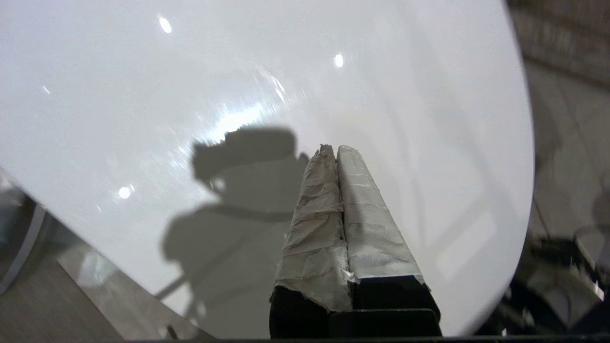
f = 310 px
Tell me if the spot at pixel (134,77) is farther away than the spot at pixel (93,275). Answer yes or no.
no
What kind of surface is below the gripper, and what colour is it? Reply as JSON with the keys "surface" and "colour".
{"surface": "glossy tabletop", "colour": "white"}
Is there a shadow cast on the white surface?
Yes, a dark shadow falls across it.
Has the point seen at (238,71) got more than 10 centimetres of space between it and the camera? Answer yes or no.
yes
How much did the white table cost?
The photo can't show what the table cost.
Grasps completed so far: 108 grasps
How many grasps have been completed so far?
108 grasps
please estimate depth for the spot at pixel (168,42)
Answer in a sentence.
It's roughly 19.2 centimetres from the lens.
